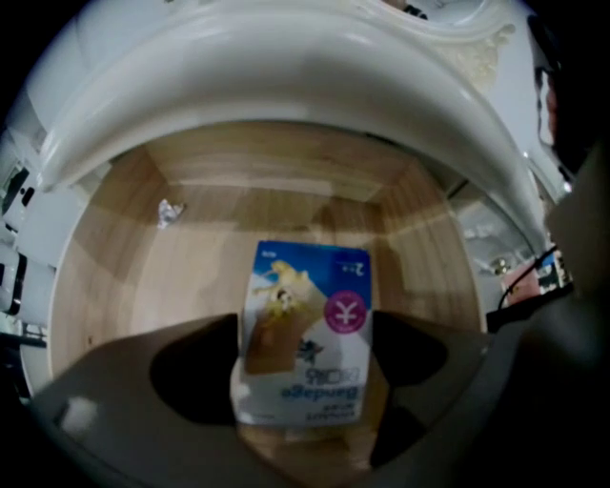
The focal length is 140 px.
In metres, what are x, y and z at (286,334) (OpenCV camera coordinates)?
(-0.014, 0.065, 0.094)

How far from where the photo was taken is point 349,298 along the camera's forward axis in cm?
10.3

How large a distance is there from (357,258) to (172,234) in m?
0.191

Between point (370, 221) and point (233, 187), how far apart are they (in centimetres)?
17.2

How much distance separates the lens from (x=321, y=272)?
10.8 cm

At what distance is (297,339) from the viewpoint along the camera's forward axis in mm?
93

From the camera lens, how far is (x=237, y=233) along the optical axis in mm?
137

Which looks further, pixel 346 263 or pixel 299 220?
pixel 299 220

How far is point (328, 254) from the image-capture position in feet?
0.372

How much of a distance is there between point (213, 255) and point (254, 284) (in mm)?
58

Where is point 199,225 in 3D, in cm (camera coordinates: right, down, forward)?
(-11.5, -2.0, 13.4)

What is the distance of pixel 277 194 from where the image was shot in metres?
0.162

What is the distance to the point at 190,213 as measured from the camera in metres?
0.138

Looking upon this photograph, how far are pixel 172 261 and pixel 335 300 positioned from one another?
0.160m

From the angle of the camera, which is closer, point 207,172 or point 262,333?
point 262,333

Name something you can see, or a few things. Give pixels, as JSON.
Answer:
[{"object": "open drawer", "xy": [143, 276]}]

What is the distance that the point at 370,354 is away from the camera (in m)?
0.091
